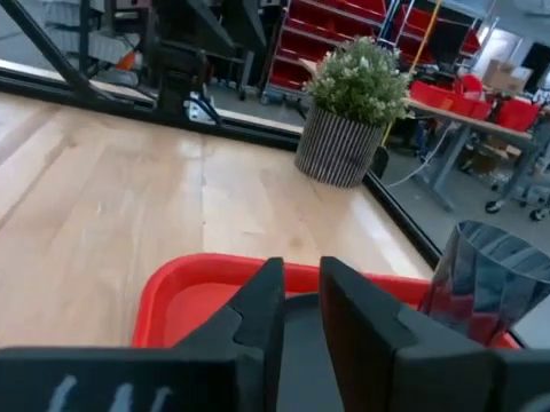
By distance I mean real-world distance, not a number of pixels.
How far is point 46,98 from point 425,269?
650mm

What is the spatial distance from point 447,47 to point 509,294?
406.5 cm

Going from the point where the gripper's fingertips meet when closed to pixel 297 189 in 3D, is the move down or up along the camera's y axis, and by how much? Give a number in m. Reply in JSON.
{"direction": "up", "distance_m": 0.045}

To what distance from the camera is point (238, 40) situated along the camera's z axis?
35.6 centimetres

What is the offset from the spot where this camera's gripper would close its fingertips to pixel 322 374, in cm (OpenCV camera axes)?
(2.9, 11.0, 17.2)

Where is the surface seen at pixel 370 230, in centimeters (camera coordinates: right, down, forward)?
(13.7, 3.5, 53.7)

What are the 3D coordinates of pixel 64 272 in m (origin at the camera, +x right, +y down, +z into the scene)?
(-0.178, 0.057, 0.306)

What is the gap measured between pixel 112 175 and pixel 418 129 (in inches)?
154.73

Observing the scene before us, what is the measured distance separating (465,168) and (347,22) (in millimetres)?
2071

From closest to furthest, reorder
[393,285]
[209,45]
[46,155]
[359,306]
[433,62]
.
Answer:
[359,306]
[209,45]
[393,285]
[46,155]
[433,62]

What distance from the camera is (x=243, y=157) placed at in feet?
2.099

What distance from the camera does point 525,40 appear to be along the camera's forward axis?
4.555m

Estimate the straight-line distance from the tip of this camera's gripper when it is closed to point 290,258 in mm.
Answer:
315

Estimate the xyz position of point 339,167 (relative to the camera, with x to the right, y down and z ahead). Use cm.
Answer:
(10.7, -6.4, 61.9)

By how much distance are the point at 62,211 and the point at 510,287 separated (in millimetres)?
416

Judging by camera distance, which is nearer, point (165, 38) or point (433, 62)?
point (165, 38)

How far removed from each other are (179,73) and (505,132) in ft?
8.744

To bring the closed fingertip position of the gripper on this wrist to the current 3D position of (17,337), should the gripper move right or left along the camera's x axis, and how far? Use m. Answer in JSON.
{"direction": "left", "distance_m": 0.184}

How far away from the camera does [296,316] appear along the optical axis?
304mm

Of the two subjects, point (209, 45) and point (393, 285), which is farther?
point (393, 285)

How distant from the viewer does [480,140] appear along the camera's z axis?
395.5 cm

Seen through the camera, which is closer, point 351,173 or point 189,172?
point 189,172

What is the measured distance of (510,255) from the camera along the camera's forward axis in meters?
0.352

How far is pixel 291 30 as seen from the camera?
13.387 ft

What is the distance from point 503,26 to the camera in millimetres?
4515

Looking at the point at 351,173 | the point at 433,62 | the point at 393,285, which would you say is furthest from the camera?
the point at 433,62

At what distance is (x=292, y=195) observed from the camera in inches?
22.28
